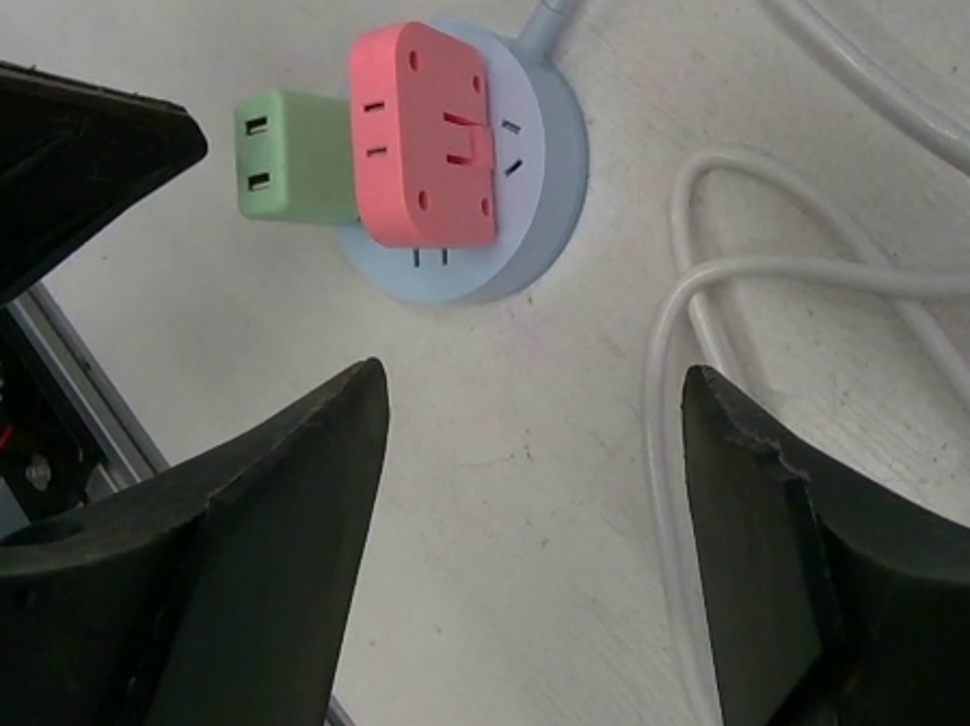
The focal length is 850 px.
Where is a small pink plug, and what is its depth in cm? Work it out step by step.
Location: (422, 126)
Endpoints: (415, 22), (429, 246)
Apparent size = √((429 − 415)² + (246 − 22)²) = 224 px
Real size ≈ 6.4 cm
Depth = focal length × real size ÷ apparent size = 850 × 6.4 ÷ 224 = 24.3 cm
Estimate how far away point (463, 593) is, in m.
0.33
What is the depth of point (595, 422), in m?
0.30
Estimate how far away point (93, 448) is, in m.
0.45
